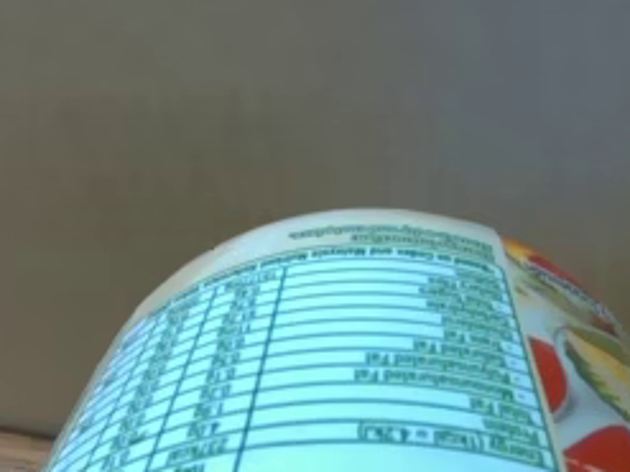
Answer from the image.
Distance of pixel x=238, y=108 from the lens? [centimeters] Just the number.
18.9
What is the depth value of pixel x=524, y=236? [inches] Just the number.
7.4
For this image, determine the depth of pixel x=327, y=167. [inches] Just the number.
7.6
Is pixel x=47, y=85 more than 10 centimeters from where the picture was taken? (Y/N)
Y.
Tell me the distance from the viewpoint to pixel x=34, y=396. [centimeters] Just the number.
31.9
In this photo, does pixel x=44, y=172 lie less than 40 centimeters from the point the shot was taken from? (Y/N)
Y.
